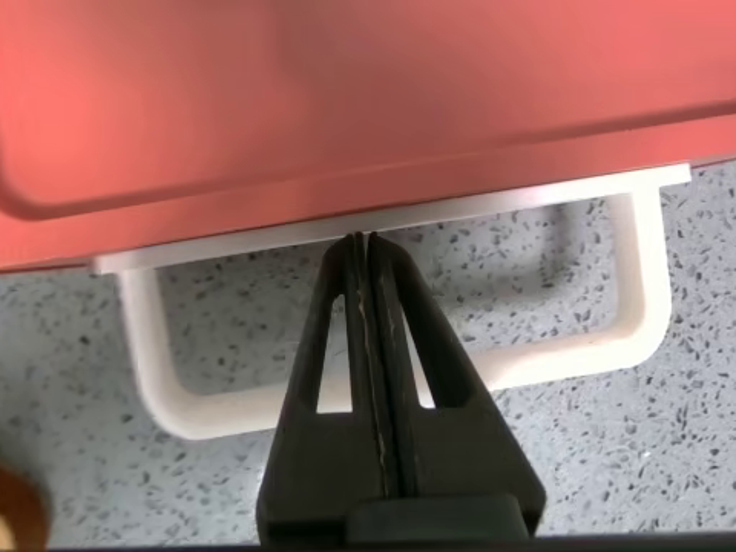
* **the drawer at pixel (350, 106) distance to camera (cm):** 10
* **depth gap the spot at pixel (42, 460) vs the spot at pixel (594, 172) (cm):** 6
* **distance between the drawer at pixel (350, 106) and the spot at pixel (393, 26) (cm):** 2
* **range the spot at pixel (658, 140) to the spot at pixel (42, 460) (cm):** 21
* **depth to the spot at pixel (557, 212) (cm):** 19
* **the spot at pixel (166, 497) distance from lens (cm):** 17
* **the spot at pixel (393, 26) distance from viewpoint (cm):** 10
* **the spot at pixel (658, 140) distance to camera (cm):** 10
